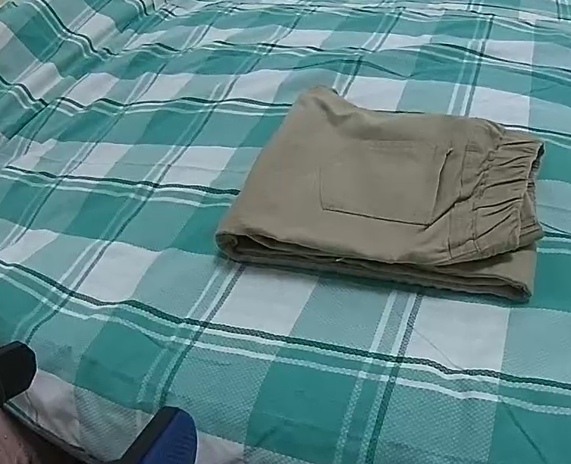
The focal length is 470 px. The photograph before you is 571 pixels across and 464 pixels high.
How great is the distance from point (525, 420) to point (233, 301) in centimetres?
26.5

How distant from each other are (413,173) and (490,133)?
0.094 m

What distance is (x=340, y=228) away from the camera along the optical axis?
42.1 cm

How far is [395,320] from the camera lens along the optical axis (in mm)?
370

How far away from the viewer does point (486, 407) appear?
0.286m

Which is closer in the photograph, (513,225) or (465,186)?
(513,225)

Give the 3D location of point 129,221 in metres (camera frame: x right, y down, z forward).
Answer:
(-0.188, -0.016, 0.538)

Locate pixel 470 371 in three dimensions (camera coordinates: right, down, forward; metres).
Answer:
(0.135, 0.103, 0.314)

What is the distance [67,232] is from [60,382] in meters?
0.219

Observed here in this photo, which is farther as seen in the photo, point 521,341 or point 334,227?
point 334,227

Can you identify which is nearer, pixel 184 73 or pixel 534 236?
pixel 534 236

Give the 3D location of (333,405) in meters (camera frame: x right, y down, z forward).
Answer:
(0.031, 0.122, 0.314)

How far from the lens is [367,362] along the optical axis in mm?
339

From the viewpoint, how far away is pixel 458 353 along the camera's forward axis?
0.330 metres

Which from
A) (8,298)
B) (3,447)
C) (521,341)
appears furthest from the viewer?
(8,298)

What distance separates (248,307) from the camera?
411 mm

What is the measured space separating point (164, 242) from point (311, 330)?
0.682ft

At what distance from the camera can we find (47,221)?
22.51 inches

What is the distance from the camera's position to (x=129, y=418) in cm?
35.6

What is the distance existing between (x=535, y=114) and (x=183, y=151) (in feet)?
1.529

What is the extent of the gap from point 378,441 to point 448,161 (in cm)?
29.1

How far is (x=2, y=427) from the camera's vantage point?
409 mm

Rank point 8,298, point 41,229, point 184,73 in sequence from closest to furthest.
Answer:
point 8,298 → point 41,229 → point 184,73
